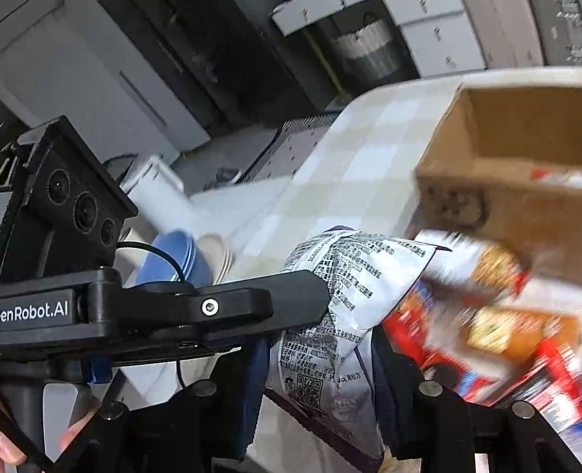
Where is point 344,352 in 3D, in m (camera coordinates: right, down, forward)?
(0.019, 0.041, 0.107)

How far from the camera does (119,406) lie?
7.1cm

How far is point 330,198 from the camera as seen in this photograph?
1.631ft

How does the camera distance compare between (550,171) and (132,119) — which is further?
(132,119)

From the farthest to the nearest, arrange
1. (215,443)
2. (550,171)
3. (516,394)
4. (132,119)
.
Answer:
(132,119), (550,171), (516,394), (215,443)

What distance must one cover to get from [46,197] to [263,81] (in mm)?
2368

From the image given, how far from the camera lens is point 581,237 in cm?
16.4

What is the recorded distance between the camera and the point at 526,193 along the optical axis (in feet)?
0.590

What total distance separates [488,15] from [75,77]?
12.579 feet

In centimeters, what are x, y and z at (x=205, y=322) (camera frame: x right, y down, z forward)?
(-2.7, 2.7, 9.5)

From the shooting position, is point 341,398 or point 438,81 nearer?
point 341,398

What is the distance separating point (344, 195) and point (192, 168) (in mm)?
2934

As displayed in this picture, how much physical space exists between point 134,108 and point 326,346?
3930mm

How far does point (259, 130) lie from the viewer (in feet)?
8.744

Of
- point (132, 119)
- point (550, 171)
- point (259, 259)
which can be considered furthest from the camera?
point (132, 119)

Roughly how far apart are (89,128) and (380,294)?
3.935m

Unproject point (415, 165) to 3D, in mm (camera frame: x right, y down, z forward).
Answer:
(183, -108, 441)

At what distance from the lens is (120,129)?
320.0cm

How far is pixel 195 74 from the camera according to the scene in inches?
99.06

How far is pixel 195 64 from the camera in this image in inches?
95.02

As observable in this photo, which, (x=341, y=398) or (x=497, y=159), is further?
(x=497, y=159)

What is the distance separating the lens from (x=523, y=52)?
1.032 metres

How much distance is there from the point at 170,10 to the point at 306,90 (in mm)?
1380
